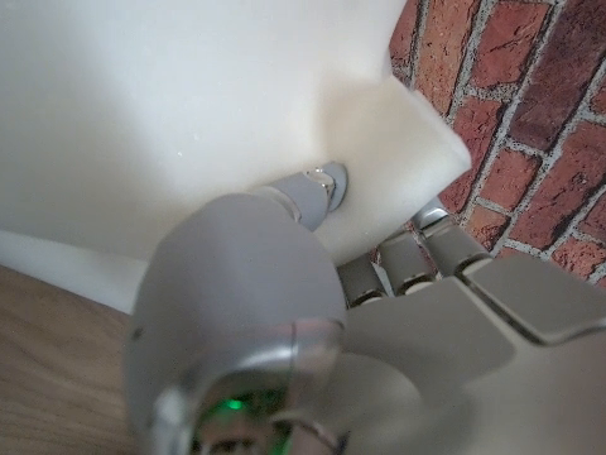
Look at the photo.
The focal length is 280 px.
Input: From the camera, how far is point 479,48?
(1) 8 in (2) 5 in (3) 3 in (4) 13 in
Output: 4
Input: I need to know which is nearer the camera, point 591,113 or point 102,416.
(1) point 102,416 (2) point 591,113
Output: 1
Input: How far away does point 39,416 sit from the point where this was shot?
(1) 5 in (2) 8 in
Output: 2
